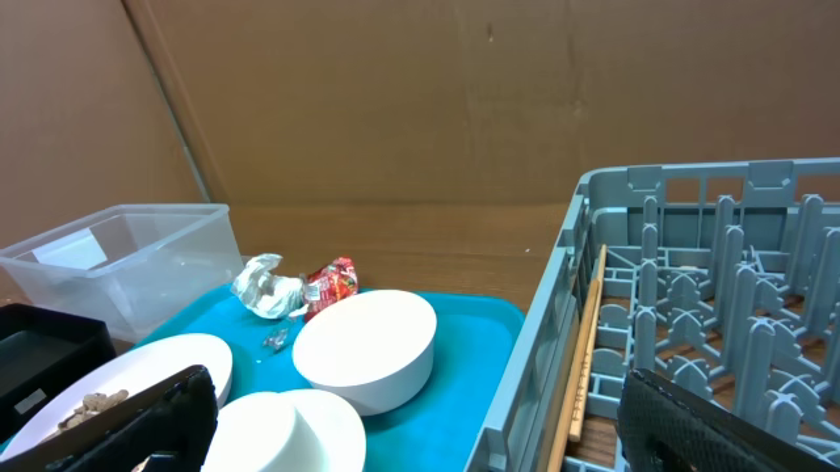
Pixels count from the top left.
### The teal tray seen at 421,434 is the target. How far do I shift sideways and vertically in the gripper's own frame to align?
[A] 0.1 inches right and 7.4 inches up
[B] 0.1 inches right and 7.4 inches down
B

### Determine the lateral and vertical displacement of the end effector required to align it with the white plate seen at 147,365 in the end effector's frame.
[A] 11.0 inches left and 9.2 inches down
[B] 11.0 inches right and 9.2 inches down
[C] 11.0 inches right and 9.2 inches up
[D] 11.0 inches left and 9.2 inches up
A

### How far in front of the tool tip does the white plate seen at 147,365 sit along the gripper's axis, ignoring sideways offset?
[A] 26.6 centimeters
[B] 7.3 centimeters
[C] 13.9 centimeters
A

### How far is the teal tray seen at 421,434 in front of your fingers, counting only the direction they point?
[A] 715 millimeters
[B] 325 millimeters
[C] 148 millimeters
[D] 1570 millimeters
C

